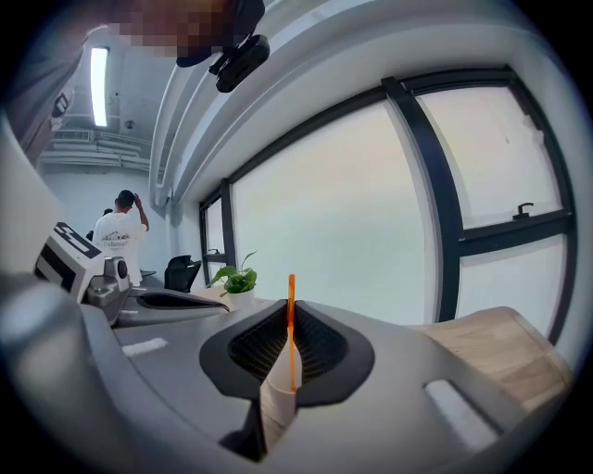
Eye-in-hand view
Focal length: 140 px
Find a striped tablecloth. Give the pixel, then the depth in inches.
no striped tablecloth in view
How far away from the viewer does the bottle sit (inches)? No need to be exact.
no bottle in view
Distance from camera to the point at x=259, y=189: does it exceed 68 inches?
no
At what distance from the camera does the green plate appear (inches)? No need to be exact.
no green plate in view
Could you figure out which of the point at x=247, y=283 and the point at x=253, y=189 is farther away?
point at x=253, y=189
